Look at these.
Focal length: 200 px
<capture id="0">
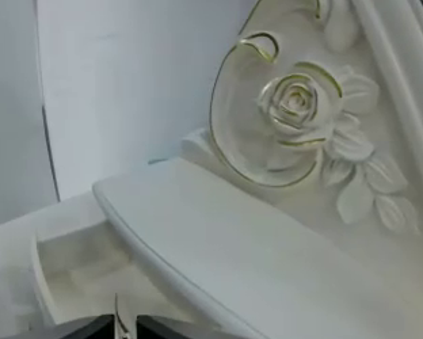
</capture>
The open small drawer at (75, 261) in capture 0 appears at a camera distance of 15.0 cm.
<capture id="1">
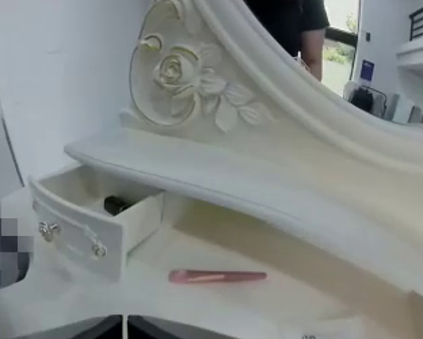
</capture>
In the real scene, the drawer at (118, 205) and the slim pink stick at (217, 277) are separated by 15.5 cm, point to point.
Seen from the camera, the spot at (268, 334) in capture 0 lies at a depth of 9.6 cm.
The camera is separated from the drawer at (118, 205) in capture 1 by 25.1 cm.
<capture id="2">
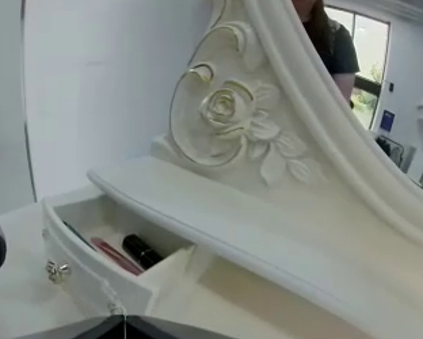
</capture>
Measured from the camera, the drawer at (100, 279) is 12.2 cm away.
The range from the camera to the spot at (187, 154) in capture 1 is 27.3 cm.
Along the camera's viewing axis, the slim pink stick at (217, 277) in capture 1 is 20.8 cm out.
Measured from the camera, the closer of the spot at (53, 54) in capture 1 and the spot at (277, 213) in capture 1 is the spot at (277, 213) in capture 1.
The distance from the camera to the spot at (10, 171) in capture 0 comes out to 52.1 cm.
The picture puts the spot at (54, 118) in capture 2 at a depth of 50.2 cm.
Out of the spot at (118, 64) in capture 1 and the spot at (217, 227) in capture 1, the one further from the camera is the spot at (118, 64) in capture 1.
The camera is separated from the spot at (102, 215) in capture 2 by 24.0 cm.
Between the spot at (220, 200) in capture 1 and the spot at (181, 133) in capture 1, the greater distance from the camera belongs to the spot at (181, 133) in capture 1.
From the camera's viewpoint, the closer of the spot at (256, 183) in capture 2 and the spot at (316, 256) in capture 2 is the spot at (316, 256) in capture 2.
